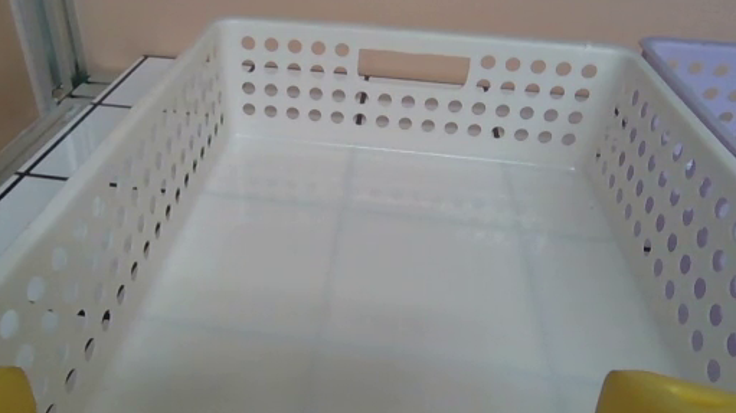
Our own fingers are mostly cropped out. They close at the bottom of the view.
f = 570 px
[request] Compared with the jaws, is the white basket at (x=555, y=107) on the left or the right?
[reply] right
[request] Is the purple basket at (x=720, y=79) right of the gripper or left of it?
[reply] right
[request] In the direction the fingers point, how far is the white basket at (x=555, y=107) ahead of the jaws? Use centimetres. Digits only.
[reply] 26.9
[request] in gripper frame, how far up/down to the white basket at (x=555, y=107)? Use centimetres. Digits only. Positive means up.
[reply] -3.8
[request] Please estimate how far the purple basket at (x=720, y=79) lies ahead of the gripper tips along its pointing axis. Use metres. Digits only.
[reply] 0.278
